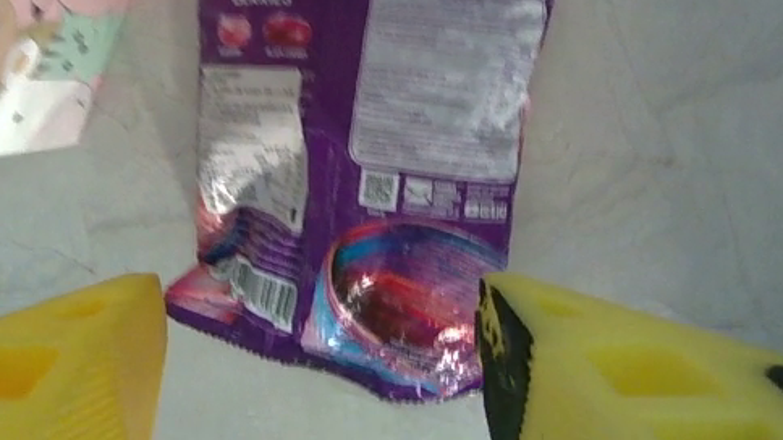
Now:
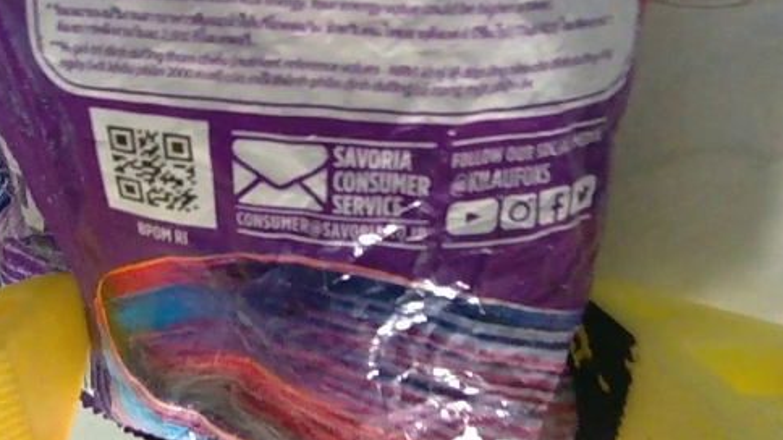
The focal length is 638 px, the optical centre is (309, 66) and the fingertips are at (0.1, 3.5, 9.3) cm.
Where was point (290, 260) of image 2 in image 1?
[416, 223]
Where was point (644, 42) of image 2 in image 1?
[521, 171]
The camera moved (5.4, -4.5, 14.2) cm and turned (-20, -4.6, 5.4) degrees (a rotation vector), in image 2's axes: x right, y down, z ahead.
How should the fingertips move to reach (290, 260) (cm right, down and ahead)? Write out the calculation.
Same point in image 1: (416, 223)
Lens distortion: small
With the camera's turn undone = (416, 223) rotated by (20, 4.6, -5.4) degrees = (471, -15)
Disparity in y = -15 − 260 = -275 px
Pixels from centre = -15 − 66 = -81 px
Depth = (focal length × move down − pixels from centre × move ahead) ÷ disparity = (638 × (-4.5) − (-81) × 14.2) ÷ (-275) = (-2871 − (-1150.2)) ÷ (-275) = -1720.8 ÷ (-275) = 6.3 cm
Right of the camera = (x − centre x) × depth ÷ focal length = (290 − 309) × 6.3 ÷ 638 = -0.2 cm
Down from the camera = (y − centre y) × depth ÷ focal length = (260 − 66) × 6.3 ÷ 638 = 1.9 cm
Offset = (right, down, depth) − fingertips = (-0.2, 1.9, 6.3) − (0.1, 3.5, 9.3) = (-0.3, -1.6, -3.0) cm
Between the fingers? no
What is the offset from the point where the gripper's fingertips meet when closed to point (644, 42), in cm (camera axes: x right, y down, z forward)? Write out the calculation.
Same point in image 1: (521, 171)
Lens distortion: small
With the camera's turn undone = (521, 171) rotated by (20, 4.6, -5.4) degrees = (581, -78)
Disparity in y = -78 − 42 = -120 px
Pixels from centre = -78 − 66 = -144 px
Depth = (focal length × move down − pixels from centre × move ahead) ÷ disparity = (638 × (-4.5) − (-144) × 14.2) ÷ (-120) = (-2871 − (-2044.8)) ÷ (-120) = -826.2 ÷ (-120) = 6.9 cm
Right of the camera = (x − centre x) × depth ÷ focal length = (644 − 309) × 6.9 ÷ 638 = 3.6 cm
Down from the camera = (y − centre y) × depth ÷ focal length = (42 − 66) × 6.9 ÷ 638 = -0.3 cm
Offset = (right, down, depth) − fingertips = (3.6, -0.3, 6.9) − (0.1, 3.5, 9.3) = (3.5, -3.8, -2.4) cm
Between the fingers? no
